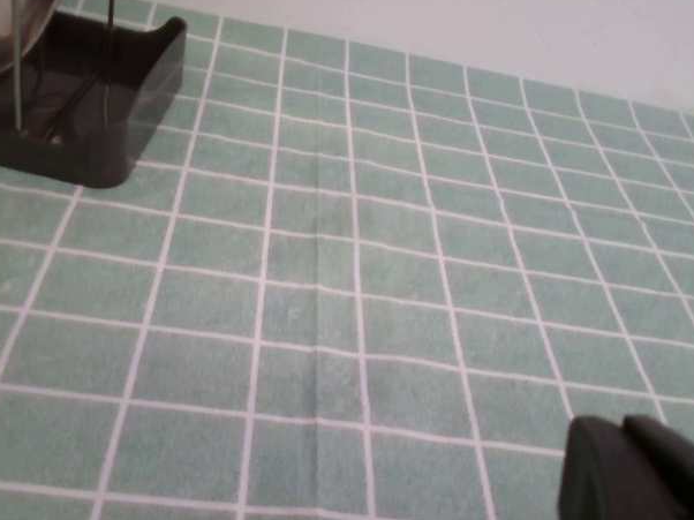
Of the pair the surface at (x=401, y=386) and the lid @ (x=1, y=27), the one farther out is the lid @ (x=1, y=27).
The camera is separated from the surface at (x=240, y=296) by 337 millimeters.
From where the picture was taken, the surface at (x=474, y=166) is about 482 millimeters away.
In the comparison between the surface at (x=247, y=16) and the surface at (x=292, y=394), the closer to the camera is the surface at (x=292, y=394).
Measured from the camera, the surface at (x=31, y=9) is 405 millimeters away.
